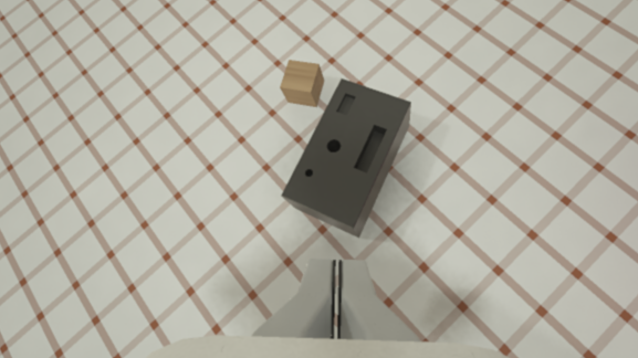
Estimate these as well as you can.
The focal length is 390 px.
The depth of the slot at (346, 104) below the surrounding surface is 0.4 cm.
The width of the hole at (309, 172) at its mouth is 0.4 cm.
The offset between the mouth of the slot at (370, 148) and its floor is 0.9 cm.
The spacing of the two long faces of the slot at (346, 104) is 0.6 cm.
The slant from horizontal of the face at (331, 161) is 0 deg.
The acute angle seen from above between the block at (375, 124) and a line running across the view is 64 deg.
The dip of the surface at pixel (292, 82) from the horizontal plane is 0 deg.
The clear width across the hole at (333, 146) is 0.7 cm.
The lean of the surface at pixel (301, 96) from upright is 1 deg.
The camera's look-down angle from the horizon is 70 deg.
